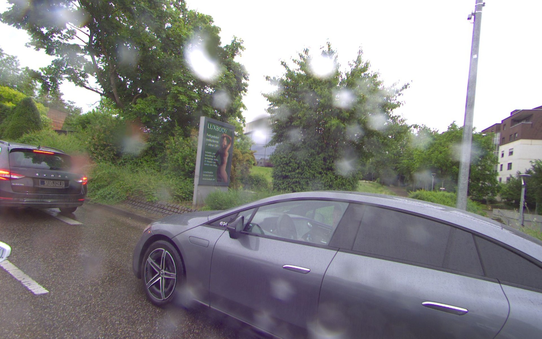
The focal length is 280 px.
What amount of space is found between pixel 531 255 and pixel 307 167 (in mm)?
5707

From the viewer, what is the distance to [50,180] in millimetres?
5679

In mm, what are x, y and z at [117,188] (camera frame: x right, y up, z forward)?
(-5076, -340, 9157)

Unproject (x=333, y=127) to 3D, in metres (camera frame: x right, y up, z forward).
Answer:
(1.37, 1.07, 6.26)

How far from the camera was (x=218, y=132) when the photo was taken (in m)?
8.61

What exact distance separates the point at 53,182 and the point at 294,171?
17.7ft

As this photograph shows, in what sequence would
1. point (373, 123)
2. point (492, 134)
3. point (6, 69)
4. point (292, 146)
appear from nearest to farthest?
point (373, 123) → point (292, 146) → point (492, 134) → point (6, 69)

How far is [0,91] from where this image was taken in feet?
123

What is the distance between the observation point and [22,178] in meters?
5.28

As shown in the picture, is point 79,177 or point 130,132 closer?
point 79,177

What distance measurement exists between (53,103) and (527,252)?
8199cm

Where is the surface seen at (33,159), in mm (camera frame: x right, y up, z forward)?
(-4702, 334, 5480)

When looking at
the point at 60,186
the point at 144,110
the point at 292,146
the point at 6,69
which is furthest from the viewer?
the point at 6,69

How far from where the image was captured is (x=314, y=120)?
7185 millimetres

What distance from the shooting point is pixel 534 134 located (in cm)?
5037

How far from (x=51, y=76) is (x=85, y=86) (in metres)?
1.43

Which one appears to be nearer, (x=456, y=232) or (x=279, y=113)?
(x=456, y=232)

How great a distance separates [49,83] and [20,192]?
11.2 meters

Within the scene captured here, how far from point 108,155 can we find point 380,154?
10363 mm

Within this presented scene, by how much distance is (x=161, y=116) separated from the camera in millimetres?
10725

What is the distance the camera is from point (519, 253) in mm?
1815

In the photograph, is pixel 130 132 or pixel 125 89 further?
pixel 125 89

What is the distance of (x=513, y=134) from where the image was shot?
177 ft
